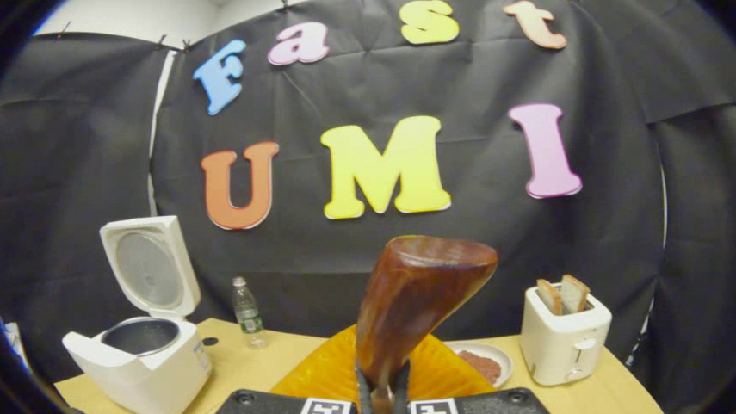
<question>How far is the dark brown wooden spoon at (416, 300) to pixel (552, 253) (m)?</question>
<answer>About 0.747 meters.</answer>
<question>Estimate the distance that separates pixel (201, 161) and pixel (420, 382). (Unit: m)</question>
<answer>About 1.032 meters.</answer>
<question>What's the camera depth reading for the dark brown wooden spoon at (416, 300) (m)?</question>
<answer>About 0.075 meters.</answer>
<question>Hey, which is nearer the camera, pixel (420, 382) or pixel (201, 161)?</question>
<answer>Pixel (420, 382).</answer>
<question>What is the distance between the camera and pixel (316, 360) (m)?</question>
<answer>About 0.102 meters.</answer>
